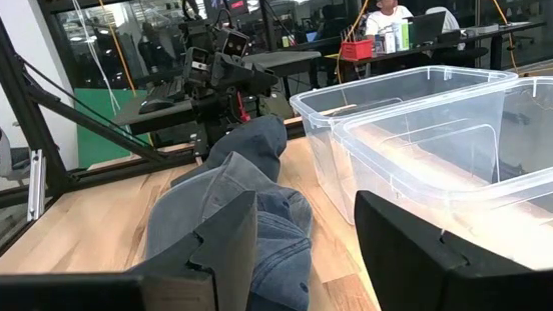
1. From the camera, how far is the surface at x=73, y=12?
It's roughly 11.1 ft from the lens.
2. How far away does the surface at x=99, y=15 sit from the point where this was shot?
Maybe 11.1 ft.
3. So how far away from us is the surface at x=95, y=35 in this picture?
Close to 11.3 ft.
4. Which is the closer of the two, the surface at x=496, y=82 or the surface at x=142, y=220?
Closer: the surface at x=496, y=82
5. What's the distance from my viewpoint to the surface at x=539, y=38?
14.2 ft, roughly.
